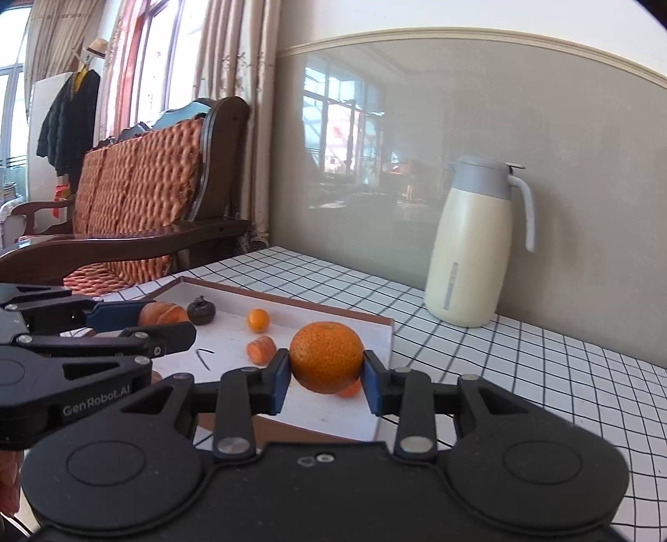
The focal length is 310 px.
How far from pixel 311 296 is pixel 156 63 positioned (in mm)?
2127

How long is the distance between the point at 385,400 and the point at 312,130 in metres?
0.76

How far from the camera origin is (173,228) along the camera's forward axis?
2.165 feet

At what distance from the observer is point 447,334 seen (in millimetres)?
460

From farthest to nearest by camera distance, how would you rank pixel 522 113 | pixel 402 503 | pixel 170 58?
pixel 170 58 > pixel 522 113 > pixel 402 503

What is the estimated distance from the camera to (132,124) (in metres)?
1.59

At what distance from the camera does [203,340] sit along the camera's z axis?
39.1 cm

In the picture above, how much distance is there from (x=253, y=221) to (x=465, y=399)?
829mm

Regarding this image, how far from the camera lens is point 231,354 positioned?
36.9 cm

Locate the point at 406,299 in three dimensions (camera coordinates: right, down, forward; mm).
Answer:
(154, 31, 574)

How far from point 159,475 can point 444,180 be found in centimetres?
64.3

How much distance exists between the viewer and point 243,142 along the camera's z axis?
0.77 meters

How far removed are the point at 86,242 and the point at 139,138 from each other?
2.513ft

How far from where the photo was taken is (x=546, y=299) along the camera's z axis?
49.6 cm

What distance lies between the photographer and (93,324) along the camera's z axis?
0.15 m

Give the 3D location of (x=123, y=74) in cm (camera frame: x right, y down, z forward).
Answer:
(-134.2, -138.7, 137.8)

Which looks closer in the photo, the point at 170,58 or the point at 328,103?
the point at 328,103

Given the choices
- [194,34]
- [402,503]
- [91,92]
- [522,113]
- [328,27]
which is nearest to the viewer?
[402,503]

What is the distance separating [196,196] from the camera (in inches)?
28.77

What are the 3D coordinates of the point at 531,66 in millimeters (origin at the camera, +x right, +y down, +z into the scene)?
(398, -418, 386)

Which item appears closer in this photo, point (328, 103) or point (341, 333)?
point (341, 333)

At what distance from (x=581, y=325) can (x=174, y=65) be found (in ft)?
6.42

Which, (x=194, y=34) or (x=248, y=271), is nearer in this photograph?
(x=248, y=271)
